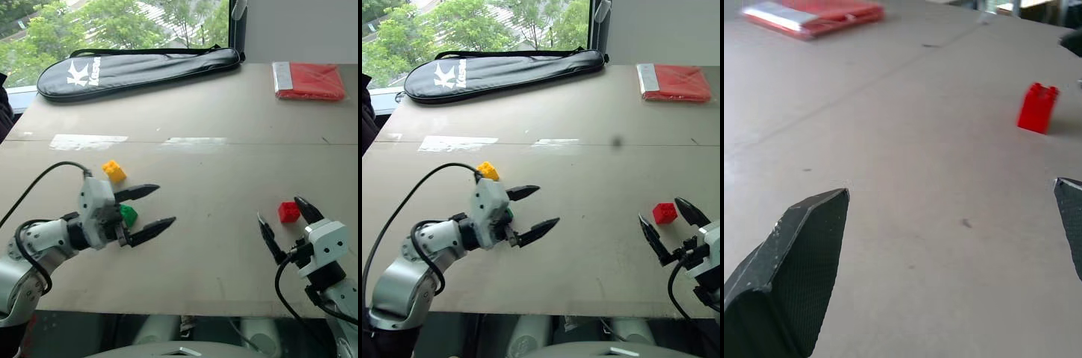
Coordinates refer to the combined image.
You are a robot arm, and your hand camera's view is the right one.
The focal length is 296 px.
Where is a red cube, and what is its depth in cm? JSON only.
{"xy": [1036, 107], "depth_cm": 30.0}
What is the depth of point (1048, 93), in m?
0.295
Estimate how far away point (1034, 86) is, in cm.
30.0
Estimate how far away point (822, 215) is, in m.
0.080
